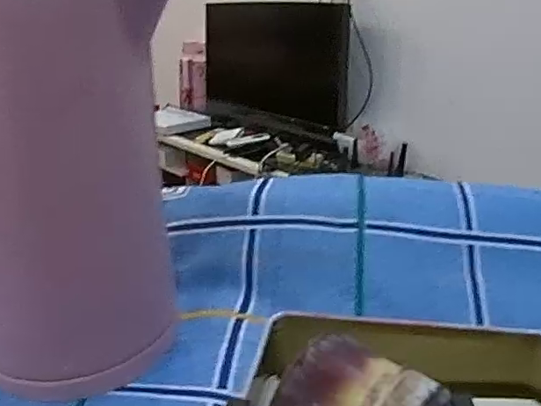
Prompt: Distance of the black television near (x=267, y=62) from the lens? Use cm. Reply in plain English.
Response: Around 184.5 centimetres.

